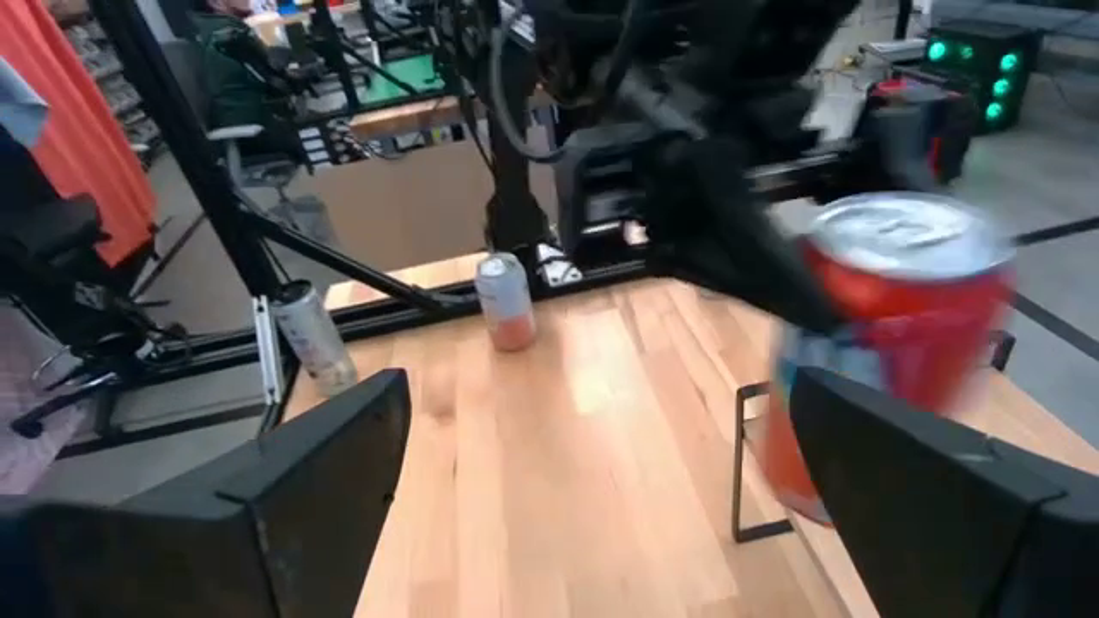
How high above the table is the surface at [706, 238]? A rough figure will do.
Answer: 37 cm.
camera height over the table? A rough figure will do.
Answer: 47 cm.
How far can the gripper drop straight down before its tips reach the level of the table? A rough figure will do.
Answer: 39 cm.
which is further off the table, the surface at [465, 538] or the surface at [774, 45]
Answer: The surface at [774, 45].
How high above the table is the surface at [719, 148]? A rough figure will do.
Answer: 40 cm.
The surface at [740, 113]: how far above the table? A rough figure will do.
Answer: 39 cm.
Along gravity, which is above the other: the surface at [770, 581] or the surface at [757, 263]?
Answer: The surface at [757, 263].
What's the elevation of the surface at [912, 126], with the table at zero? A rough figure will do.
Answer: 38 cm.
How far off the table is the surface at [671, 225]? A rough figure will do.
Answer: 37 cm.
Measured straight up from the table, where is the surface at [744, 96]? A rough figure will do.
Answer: 40 cm.
